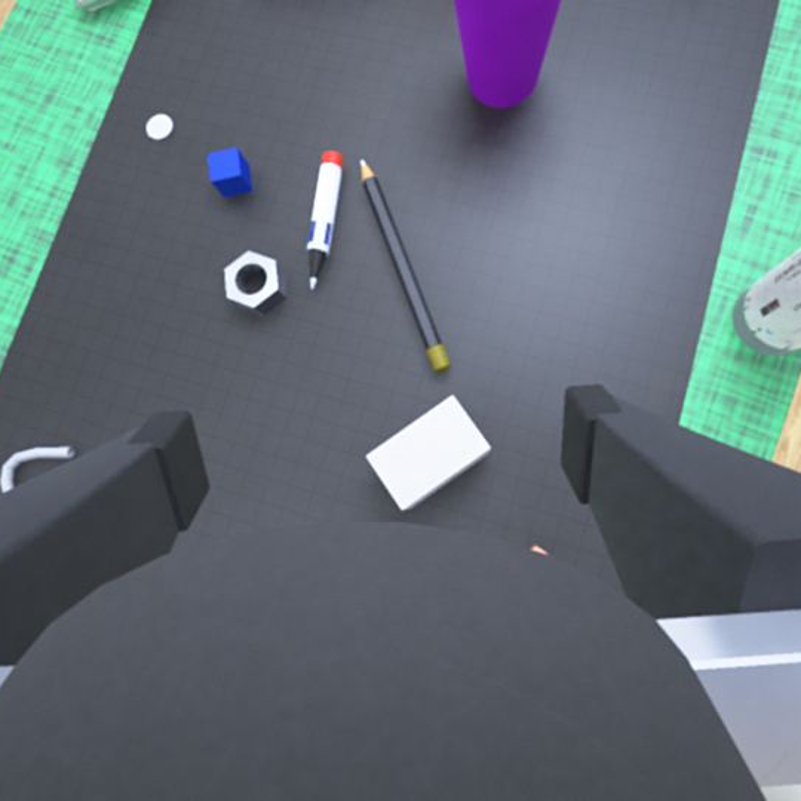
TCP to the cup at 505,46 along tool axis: 259mm
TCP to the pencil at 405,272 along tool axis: 242mm
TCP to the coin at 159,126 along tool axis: 335mm
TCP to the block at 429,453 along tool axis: 151mm
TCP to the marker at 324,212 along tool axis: 269mm
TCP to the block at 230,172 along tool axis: 285mm
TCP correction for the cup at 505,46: right by 64mm; up by 102mm
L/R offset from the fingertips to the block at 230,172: left by 102mm
